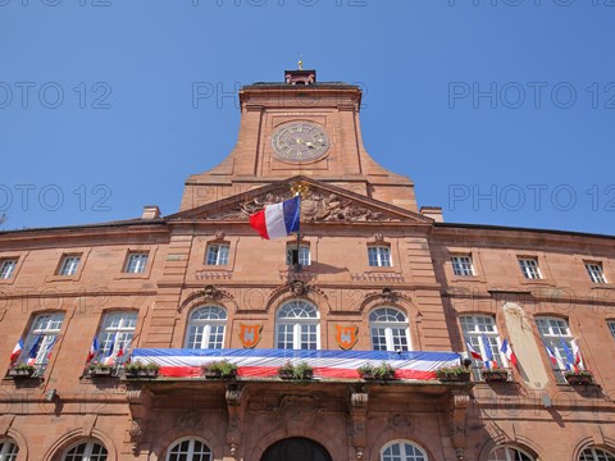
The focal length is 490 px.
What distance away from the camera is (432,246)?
72.2 ft

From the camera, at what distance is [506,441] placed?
1644 cm

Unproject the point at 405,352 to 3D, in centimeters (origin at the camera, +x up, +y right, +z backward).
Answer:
(-410, 329, -1641)

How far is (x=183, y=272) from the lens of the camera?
2029 centimetres

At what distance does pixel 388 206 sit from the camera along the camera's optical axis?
72.5 ft

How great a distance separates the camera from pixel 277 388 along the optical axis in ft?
53.4

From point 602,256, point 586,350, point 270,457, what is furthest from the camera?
point 602,256

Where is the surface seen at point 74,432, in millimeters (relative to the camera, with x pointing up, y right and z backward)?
(-6816, -7850, -16775)

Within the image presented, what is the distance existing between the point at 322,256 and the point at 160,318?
6.85m

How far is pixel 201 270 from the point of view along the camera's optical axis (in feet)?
66.8

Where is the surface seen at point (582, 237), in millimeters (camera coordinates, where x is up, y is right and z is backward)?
(-327, 12835, -22733)

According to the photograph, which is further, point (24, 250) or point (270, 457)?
point (24, 250)

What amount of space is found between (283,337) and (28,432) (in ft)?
30.1

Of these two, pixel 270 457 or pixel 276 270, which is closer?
pixel 270 457

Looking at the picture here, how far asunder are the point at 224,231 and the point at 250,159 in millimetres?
4988

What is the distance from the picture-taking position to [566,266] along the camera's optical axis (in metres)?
21.9

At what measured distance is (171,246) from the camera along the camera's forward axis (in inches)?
836

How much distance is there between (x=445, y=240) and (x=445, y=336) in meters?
5.41

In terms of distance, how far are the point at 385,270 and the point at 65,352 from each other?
42.0ft

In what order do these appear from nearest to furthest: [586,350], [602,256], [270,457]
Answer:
1. [270,457]
2. [586,350]
3. [602,256]

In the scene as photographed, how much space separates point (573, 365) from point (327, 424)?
32.2 ft

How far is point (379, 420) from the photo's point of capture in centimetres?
1636

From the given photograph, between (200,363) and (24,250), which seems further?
(24,250)
